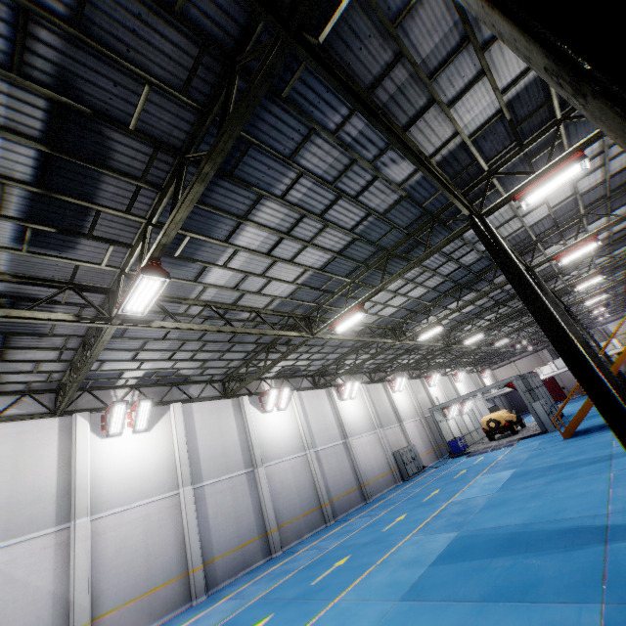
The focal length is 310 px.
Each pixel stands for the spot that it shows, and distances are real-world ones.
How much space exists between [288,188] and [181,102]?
284 cm

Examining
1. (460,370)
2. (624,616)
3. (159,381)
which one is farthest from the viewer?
(460,370)

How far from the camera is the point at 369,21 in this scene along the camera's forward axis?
5109 millimetres

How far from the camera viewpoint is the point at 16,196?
5793 millimetres

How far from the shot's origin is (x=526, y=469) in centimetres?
1497

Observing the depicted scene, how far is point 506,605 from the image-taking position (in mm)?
5680

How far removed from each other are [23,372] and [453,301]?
2049 cm

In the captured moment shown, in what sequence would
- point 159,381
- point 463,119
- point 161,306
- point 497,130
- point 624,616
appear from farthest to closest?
point 159,381
point 161,306
point 497,130
point 463,119
point 624,616

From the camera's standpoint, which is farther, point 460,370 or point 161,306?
point 460,370

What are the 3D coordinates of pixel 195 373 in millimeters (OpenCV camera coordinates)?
(-6096, 3111, 16188)

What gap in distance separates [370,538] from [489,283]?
563 inches

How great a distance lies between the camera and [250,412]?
18.3 m

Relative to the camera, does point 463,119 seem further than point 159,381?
No

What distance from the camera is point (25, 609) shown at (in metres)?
9.63

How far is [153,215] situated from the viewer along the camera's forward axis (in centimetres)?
687

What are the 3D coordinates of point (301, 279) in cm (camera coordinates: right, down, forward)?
(-41, -123, 1141)

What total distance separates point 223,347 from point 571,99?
1413 centimetres

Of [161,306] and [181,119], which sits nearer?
[181,119]

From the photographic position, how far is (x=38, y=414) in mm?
12148

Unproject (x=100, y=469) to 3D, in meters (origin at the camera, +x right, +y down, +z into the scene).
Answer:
(-8.53, 6.29, 12.55)

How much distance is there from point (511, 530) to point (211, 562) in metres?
11.9

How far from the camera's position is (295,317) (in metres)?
13.7

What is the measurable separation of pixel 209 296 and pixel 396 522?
40.7 feet
